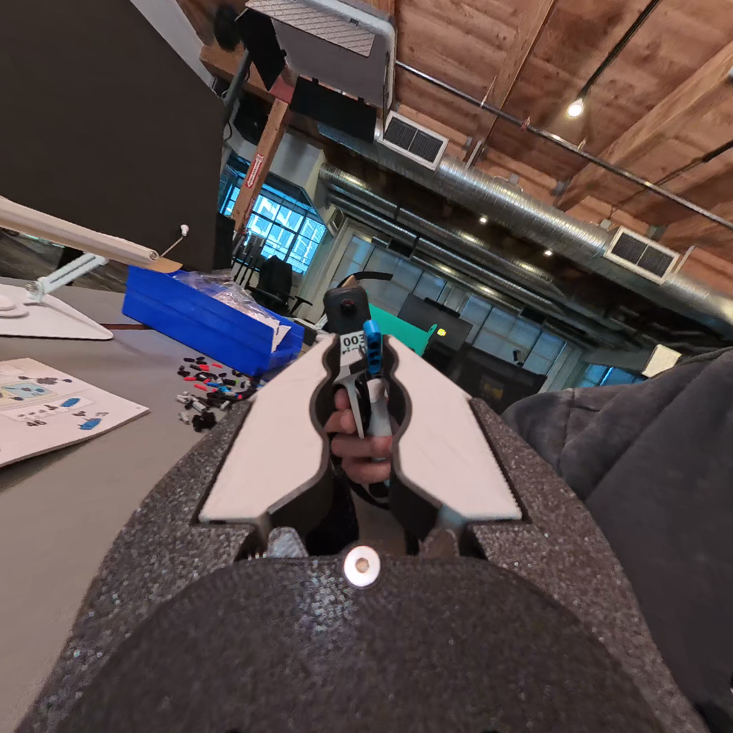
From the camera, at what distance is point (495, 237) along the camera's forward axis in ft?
16.308

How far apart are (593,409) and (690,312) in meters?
4.523

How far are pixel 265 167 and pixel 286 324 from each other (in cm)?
433.1

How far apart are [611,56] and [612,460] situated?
3301mm

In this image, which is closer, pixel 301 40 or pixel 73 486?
pixel 73 486

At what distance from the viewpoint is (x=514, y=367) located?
4.755ft

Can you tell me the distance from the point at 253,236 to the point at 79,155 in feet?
13.810

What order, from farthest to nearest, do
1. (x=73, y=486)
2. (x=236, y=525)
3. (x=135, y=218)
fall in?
(x=135, y=218)
(x=73, y=486)
(x=236, y=525)

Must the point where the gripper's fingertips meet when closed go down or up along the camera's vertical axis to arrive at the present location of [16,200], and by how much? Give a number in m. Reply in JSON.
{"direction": "up", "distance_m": 0.139}

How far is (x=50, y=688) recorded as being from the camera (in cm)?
4.3

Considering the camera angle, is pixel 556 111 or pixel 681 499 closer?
pixel 681 499

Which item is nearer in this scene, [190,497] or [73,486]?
[190,497]

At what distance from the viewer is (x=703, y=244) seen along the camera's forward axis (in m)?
3.362

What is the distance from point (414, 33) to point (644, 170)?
2.545m

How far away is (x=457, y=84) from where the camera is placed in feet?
10.274

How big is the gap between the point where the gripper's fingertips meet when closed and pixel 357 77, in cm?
82.0

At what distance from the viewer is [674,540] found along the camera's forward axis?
0.249 m

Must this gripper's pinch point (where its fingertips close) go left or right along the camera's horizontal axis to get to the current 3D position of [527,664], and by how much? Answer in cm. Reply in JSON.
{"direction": "right", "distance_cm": 2.2}

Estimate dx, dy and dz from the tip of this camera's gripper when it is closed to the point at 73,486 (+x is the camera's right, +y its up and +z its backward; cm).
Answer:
(-19.8, -9.6, -5.6)

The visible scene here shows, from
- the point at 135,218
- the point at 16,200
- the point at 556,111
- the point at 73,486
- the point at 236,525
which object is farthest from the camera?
the point at 556,111

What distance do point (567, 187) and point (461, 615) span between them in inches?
185.35

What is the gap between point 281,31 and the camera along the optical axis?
65.3cm

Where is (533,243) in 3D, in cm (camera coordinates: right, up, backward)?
(258.8, 190.6, -477.6)

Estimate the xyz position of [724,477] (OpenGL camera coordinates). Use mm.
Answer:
(292, -90, -251)

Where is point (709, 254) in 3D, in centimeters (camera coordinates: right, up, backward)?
(387.3, 126.9, -347.2)

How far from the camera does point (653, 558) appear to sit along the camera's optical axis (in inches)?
9.91

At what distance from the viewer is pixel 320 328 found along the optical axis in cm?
179.6
